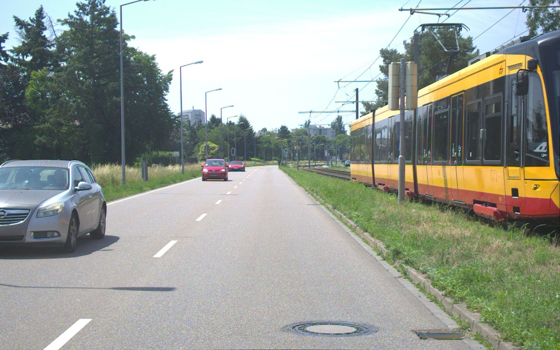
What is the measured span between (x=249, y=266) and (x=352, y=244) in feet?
13.3

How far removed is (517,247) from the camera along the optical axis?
13.8 metres

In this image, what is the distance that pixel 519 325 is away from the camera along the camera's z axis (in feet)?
26.2

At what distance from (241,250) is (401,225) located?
4030mm

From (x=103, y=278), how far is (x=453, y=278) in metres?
4.57

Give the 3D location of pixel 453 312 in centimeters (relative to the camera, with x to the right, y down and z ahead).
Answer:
(177, 142, 1013)

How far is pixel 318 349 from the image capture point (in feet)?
26.9

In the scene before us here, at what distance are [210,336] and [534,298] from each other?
2.85 meters

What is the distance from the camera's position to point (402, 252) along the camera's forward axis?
14.3m

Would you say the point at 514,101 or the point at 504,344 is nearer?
the point at 504,344

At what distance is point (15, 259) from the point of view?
15116mm

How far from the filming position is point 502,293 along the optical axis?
10054 millimetres

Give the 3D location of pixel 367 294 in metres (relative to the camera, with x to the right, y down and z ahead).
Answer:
(1.02, 1.40, 11.44)

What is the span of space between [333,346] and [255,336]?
79 centimetres

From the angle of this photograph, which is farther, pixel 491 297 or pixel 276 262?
pixel 276 262

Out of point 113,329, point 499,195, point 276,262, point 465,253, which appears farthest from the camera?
point 499,195

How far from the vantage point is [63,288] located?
11940 millimetres

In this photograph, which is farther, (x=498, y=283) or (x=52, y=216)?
(x=52, y=216)

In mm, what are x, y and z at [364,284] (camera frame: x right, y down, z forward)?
(1075, 1393, 12438)

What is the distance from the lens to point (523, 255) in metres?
12.7

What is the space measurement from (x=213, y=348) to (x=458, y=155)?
1536cm

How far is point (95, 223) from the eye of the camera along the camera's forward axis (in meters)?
17.2

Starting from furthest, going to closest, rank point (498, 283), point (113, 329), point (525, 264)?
point (525, 264)
point (498, 283)
point (113, 329)
